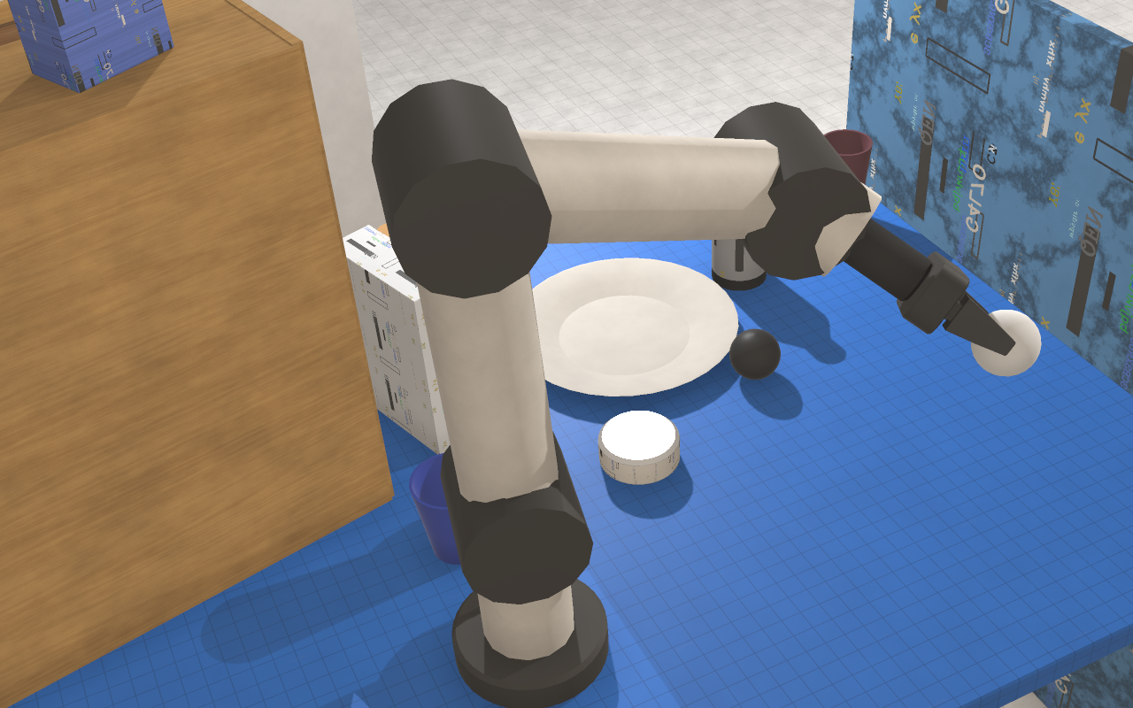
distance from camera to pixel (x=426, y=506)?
Looks like 4.2ft.

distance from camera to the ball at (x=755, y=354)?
Looks like 4.9ft.

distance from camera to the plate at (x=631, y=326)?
Looks like 5.3ft.

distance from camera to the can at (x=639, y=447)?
Looks like 4.6ft.

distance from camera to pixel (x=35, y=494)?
Looks like 3.8ft.

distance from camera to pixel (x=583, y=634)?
Looks like 4.0ft.

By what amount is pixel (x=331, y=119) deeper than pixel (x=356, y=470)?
Approximately 3.9ft.

